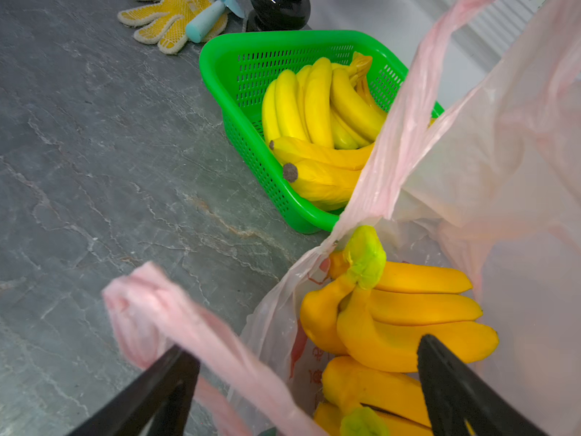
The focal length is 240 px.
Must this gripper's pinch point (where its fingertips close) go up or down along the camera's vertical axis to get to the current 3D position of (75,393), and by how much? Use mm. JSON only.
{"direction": "down", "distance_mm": 75}

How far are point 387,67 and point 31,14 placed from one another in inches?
20.25

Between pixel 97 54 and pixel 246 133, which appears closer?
pixel 246 133

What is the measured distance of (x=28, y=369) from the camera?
0.646 ft

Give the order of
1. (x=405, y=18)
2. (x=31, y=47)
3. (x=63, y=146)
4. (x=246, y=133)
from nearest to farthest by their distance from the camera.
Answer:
(x=246, y=133), (x=63, y=146), (x=31, y=47), (x=405, y=18)

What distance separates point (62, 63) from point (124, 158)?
0.145m

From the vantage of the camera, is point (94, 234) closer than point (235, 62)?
Yes

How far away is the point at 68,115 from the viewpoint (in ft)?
0.946

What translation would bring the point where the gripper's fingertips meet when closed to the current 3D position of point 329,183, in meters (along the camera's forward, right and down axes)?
(0.132, 0.031, -0.079)

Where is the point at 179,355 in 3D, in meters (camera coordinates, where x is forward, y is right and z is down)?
(0.090, -0.038, 0.045)

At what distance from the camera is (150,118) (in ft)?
1.054

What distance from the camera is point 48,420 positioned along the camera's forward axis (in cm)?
18.9

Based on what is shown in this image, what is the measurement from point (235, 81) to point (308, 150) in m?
0.133

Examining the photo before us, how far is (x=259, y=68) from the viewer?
31.7cm

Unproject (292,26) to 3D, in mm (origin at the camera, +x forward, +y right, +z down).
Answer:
(388, 5, -288)

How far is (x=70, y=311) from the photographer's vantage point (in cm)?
21.8

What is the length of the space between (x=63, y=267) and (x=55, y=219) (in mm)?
46

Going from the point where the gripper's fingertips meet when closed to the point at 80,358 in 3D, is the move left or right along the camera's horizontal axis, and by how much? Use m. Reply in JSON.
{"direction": "left", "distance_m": 0.173}

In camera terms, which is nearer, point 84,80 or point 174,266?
point 174,266

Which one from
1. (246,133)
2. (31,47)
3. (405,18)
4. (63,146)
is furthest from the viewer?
(405,18)

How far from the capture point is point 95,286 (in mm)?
231

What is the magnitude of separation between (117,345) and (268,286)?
0.139m

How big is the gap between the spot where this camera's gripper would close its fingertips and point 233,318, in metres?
0.178

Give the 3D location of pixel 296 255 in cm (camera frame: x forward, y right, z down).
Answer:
(30.9, 1.0, 4.4)

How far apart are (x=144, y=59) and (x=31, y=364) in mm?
351

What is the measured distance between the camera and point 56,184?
0.255 m

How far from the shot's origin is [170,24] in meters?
0.389
